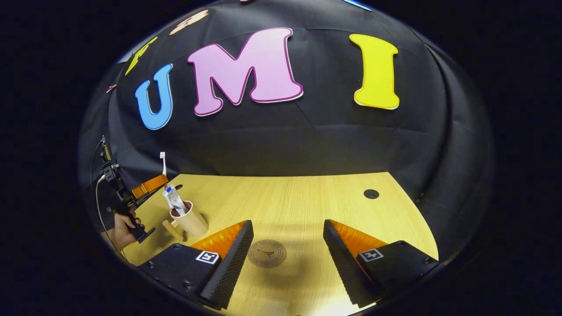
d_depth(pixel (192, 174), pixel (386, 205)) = 0.311 metres
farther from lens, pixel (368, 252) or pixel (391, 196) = pixel (391, 196)
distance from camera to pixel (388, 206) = 0.308 metres
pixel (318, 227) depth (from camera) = 0.305 metres
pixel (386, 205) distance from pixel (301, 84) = 0.467 metres
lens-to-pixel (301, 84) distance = 0.335 metres
